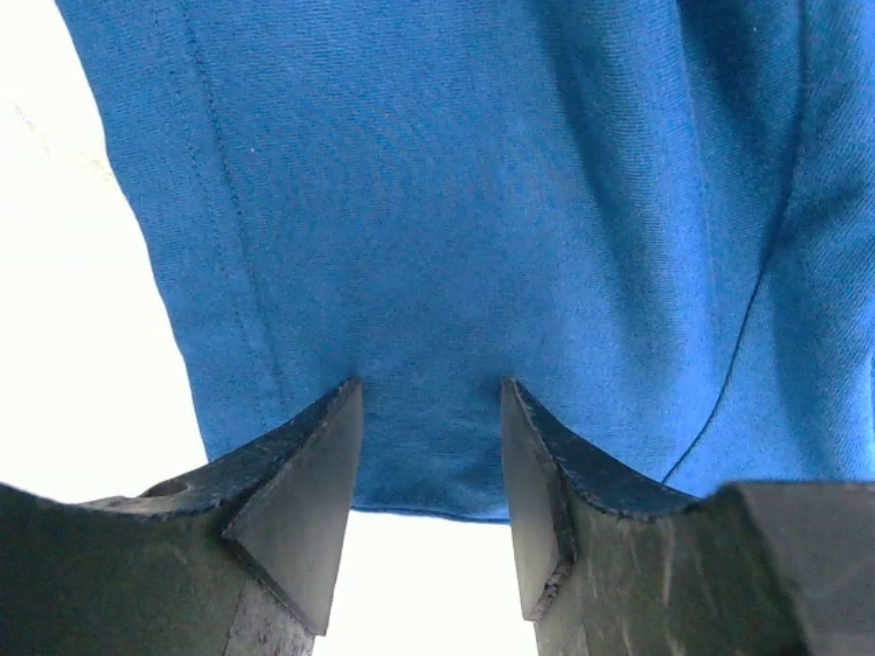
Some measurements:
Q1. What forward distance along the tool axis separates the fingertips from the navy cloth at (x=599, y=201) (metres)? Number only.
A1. 0.019

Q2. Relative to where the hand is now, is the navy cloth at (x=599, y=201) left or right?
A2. right

